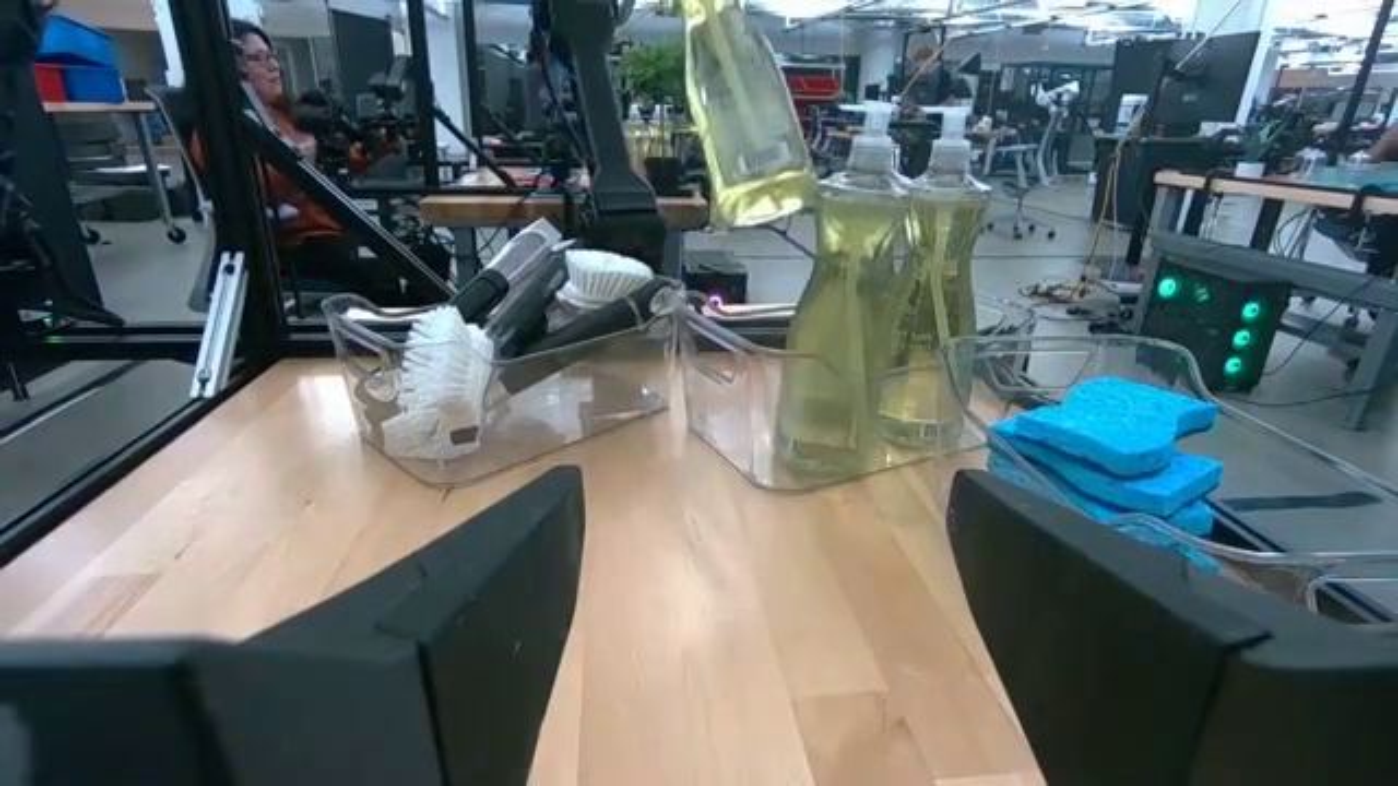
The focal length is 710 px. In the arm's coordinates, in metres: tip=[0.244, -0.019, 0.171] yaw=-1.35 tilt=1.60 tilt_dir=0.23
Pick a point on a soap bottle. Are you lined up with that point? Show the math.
Soap bottle: pixel (754, 112)
Where the gripper would land if lowered straight down: below the image
Offset right in the image ≈ 0.020 m
Offset up in the image ≈ 0.405 m
Image right, in the arm's axes = (cos(yaw), sin(yaw)) = (cos(-1.35), sin(-1.35)) = (0.219, -0.976)
Image up, in the arm's axes = (-sin(yaw), cos(yaw)) = (0.976, 0.219)
Move = offset right × image right + offset up × image up = 0.020 × (0.219, -0.976) + 0.405 × (0.976, 0.219) = (0.400, 0.069) m
New position = tip + move = (0.244, -0.019) + (0.400, 0.069) = (0.644, 0.050) m
Distance to move = √(0.400² + 0.069²) = 0.406 m
Lined up (within 0.02 m)? 0.406 ≥ 0.02, so no
